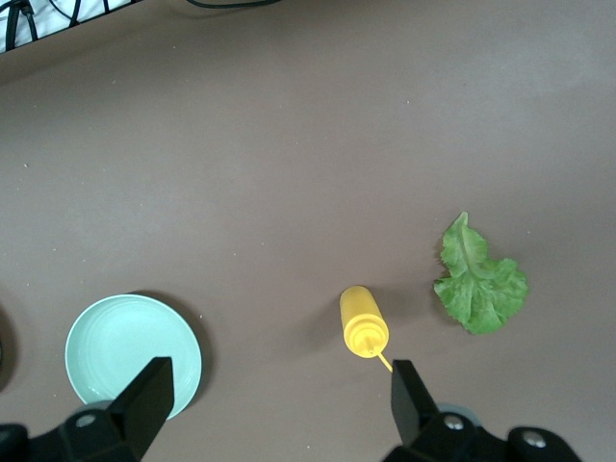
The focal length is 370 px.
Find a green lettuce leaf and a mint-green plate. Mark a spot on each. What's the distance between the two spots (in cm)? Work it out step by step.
Green lettuce leaf: at (484, 291), depth ≈ 51.4 cm
Mint-green plate: at (122, 331), depth ≈ 54.1 cm
Difference across the image ≈ 52.0 cm
Depth difference = 54.1 - 51.4 = 2.7 cm
Straight-line distance = √(difference across the image² + depth difference²) = √(52.0² + 2.7²) = 52.1 cm
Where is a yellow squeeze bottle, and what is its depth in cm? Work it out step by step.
Pixel: (367, 332)
Edges: (344, 332), (386, 326)
Size in pixels = √((386 - 344)² + (332 - 326)²) = 42 px
True size ≈ 4.5 cm
Depth = focal length × true size / size in pixels = 370 × 4.5 / 42 = 39.6 cm
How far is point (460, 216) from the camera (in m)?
0.512
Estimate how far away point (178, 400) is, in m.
0.538
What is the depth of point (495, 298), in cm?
51.5
